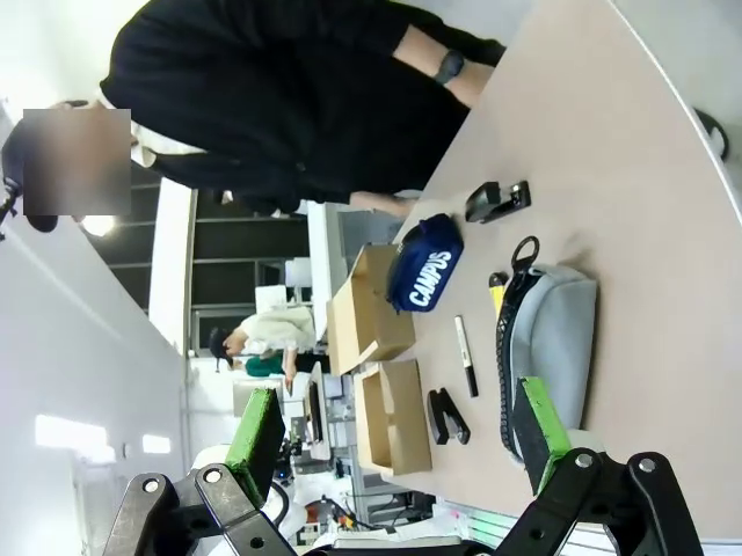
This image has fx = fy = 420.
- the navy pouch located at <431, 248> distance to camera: 669 millimeters
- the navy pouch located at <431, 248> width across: 101 millimeters
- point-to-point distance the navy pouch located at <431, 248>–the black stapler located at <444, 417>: 289 millimeters
